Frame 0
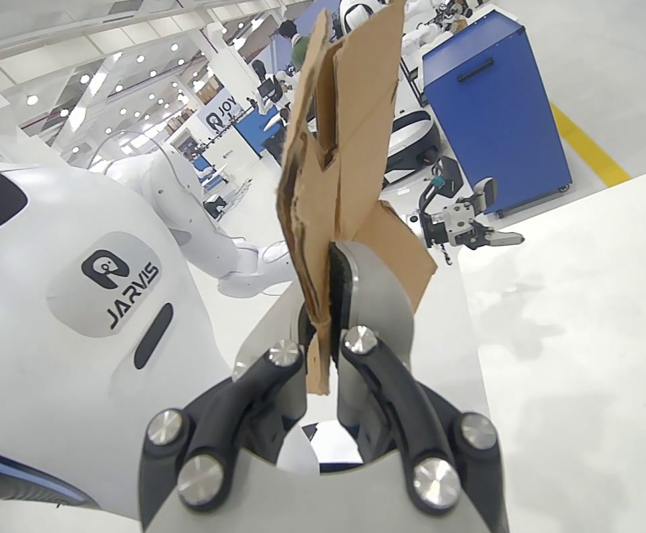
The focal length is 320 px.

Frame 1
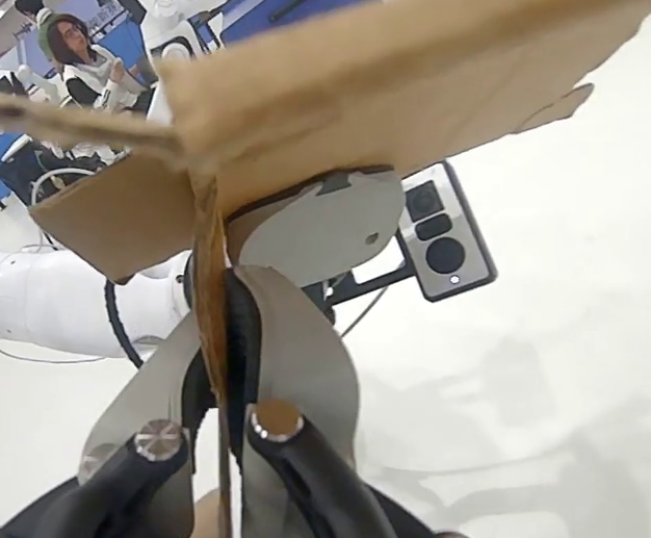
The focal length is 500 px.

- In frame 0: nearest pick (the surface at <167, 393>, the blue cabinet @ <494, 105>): the surface at <167, 393>
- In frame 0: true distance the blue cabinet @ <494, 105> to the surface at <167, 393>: 160.2 centimeters
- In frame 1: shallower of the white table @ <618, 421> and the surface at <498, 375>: the white table @ <618, 421>
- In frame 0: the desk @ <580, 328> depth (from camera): 51.2 centimeters
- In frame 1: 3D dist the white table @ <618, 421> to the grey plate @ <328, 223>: 26.8 centimeters
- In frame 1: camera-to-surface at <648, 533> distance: 28.6 centimeters
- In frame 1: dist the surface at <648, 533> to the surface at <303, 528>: 28.7 centimeters
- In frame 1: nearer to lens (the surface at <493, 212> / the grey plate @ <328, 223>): the grey plate @ <328, 223>
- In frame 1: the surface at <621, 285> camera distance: 41.2 centimeters
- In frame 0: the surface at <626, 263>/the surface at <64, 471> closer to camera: the surface at <64, 471>
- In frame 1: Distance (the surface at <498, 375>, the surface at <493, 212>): 19.4 centimeters
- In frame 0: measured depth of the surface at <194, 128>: 548.0 centimeters
